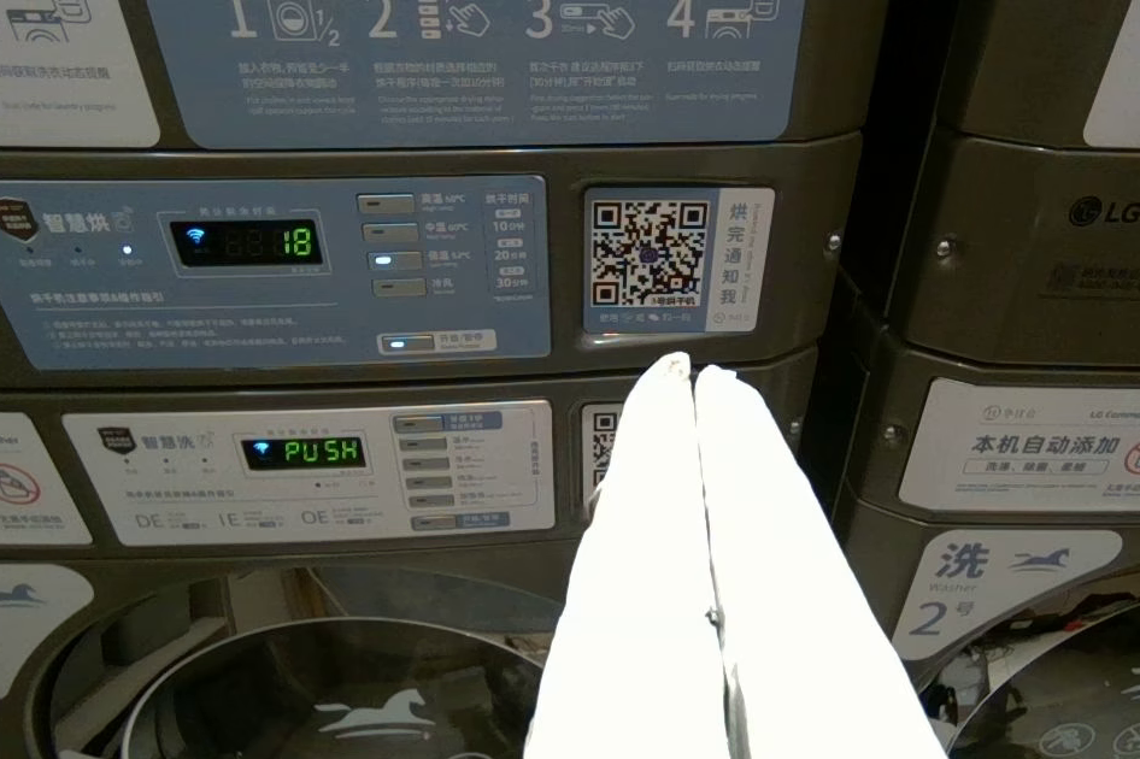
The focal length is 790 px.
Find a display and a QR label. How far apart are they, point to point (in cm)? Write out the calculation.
Display: pixel (215, 242), depth: about 38.3 cm
QR label: pixel (648, 230), depth: about 41.1 cm
Gap across the image: about 21.2 cm
Depth gap = 41.1 - 38.3 = 2.8 cm
Straight-line distance = sqrt(gap across the image^2 + depth gap^2) = sqrt(21.2^2 + 2.8^2) = 21.4 cm
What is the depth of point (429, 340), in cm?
42.7
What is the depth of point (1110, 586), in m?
0.611
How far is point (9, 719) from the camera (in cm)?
61.9
